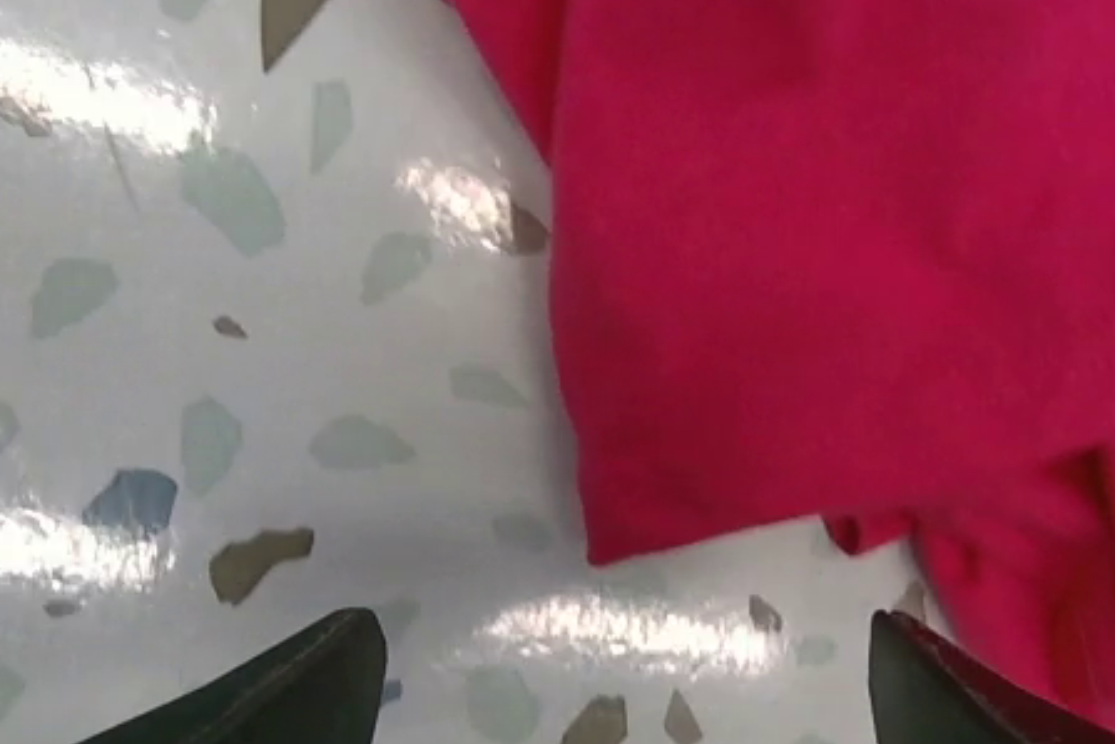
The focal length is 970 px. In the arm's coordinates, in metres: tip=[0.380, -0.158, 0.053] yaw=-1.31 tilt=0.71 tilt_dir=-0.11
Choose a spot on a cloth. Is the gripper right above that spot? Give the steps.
Cloth: pixel (1004, 227)
Where the gripper would land: (565, 559)
Error right in the image: about 0.071 m
Error up in the image: about 0.063 m
Image right, in the arm's axes = (cos(yaw), sin(yaw)) = (cos(-1.31), sin(-1.31)) = (0.258, -0.966)
Image up, in the arm's axes = (-sin(yaw), cos(yaw)) = (0.966, 0.258)
Move = error right * image right + error up * image up = 0.071 * (0.258, -0.966) + 0.063 * (0.966, 0.258) = (0.079, -0.052) m
Target = tip + move = (0.380, -0.158) + (0.079, -0.052) = (0.459, -0.210) m
Length of the move = sqrt(0.079^2 + (-0.052)^2) = 0.095 m
Lined up (within 0.02 m)? 0.095 >= 0.02, so no
